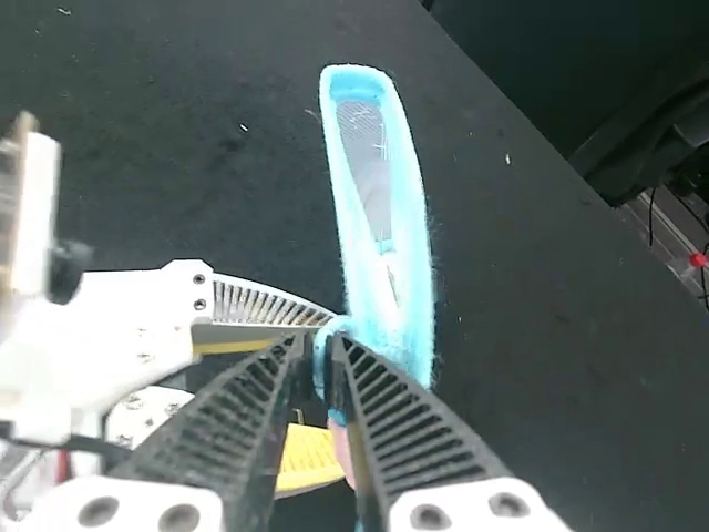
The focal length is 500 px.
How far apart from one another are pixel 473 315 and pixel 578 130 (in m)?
0.40

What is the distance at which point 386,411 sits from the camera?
0.10m

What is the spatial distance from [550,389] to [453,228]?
0.14 m

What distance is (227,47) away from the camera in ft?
1.48

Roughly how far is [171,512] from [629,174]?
2.451 feet

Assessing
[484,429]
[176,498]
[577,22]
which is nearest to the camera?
[176,498]

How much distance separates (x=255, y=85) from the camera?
1.440ft

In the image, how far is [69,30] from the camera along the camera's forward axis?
42.7 cm

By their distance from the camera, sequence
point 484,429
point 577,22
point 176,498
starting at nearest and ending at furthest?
1. point 176,498
2. point 484,429
3. point 577,22

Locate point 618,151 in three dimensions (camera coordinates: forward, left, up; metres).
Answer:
(0.661, -0.354, 0.144)

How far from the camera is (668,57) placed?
21.25 inches

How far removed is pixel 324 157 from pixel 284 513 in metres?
0.27

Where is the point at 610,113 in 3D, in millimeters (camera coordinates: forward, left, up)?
(620, -322, 182)

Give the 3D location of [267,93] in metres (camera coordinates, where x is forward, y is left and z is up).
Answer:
(0.438, 0.071, 0.146)

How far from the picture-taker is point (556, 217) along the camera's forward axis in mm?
437

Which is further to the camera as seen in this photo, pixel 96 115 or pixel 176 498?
pixel 96 115

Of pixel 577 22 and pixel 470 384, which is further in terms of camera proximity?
pixel 577 22

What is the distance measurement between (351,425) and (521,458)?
11.22 inches

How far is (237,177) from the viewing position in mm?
397

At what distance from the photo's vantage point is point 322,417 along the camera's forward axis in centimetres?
32.5

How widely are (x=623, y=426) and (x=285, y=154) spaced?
0.33 metres

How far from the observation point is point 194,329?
198 millimetres

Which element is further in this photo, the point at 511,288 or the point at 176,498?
the point at 511,288
